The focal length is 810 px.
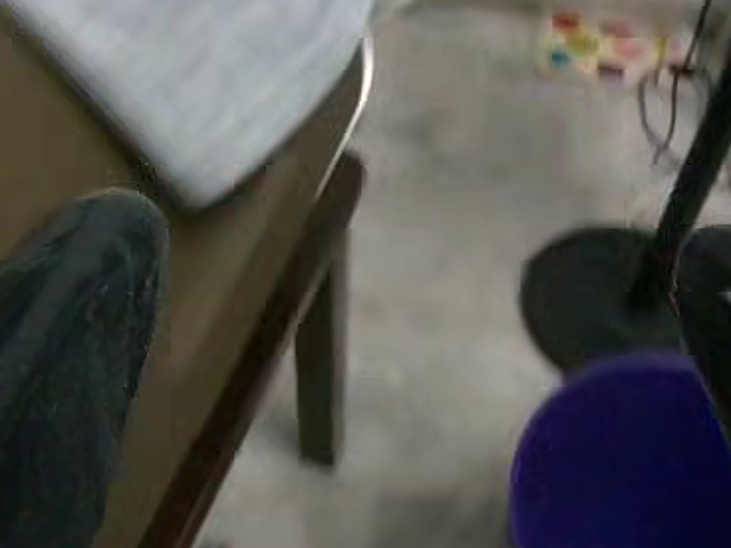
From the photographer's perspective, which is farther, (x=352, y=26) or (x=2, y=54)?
(x=352, y=26)

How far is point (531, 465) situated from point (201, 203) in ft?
1.431

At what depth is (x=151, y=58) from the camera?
236mm

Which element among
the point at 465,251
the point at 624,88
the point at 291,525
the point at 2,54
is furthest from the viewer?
the point at 624,88

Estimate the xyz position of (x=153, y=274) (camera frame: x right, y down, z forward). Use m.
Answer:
(-0.025, 0.000, 0.096)

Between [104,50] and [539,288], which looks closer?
[104,50]

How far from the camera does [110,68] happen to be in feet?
0.740

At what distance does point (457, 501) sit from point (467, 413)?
0.321 feet

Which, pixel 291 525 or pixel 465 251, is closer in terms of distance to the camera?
pixel 291 525

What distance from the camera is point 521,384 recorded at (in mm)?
944

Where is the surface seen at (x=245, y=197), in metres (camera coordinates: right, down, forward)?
(-0.049, -0.032, 0.333)

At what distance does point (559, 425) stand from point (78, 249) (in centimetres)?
59.5

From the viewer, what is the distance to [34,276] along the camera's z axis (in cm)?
7.5

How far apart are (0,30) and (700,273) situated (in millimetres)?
183

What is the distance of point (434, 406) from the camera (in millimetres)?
922

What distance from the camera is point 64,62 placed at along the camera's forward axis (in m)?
0.217

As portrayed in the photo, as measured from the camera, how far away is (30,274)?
0.075 meters

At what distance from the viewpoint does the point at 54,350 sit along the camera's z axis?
2.70 inches

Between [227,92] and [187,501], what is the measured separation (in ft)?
0.754

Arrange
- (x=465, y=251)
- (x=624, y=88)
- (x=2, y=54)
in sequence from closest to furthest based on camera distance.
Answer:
1. (x=2, y=54)
2. (x=465, y=251)
3. (x=624, y=88)

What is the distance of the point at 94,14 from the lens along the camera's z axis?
22.0 centimetres

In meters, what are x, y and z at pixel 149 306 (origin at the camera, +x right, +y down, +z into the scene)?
(-0.025, 0.004, 0.097)

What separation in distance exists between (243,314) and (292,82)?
109 millimetres
